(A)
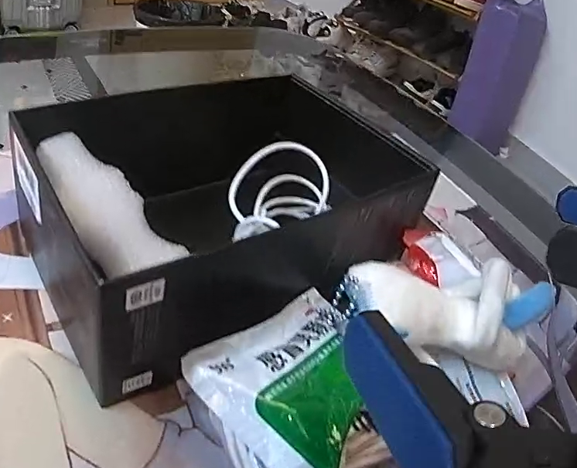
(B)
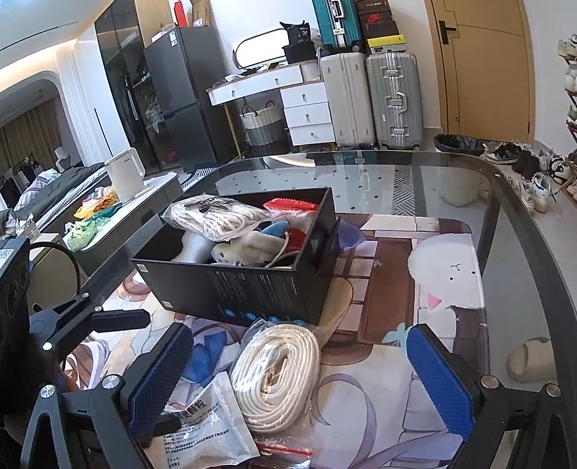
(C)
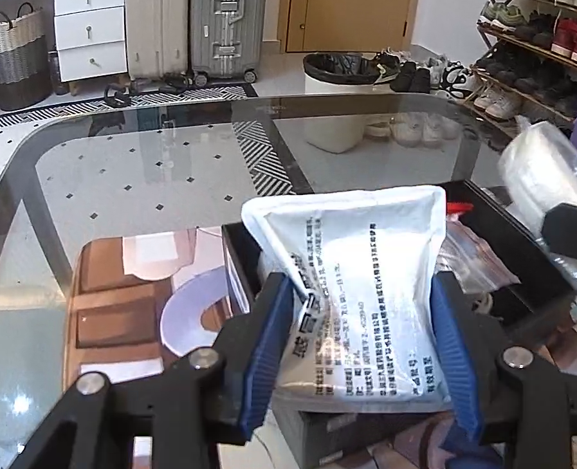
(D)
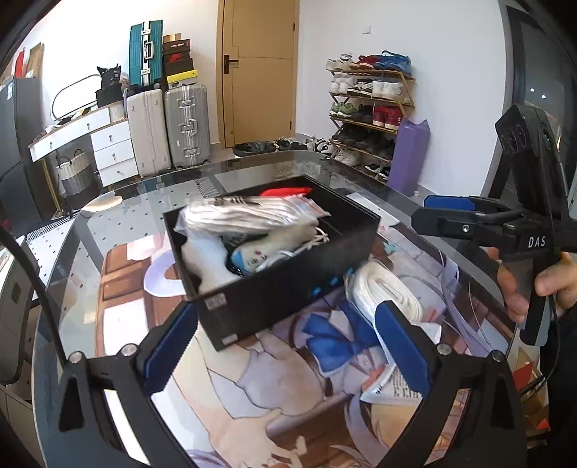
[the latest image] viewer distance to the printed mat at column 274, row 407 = 12.7 cm.
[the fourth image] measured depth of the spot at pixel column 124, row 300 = 18.9 cm.
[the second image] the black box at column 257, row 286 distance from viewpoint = 18.3 cm.
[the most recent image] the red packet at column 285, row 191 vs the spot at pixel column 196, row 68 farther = The spot at pixel column 196, row 68.
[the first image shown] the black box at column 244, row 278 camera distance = 16.5 cm.
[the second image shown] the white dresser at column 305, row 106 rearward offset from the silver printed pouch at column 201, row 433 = 166.7 cm.
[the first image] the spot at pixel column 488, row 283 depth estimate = 17.8 cm.
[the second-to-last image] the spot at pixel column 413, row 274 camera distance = 12.4 cm.
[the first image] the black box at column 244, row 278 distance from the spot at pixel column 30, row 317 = 10.5 cm.
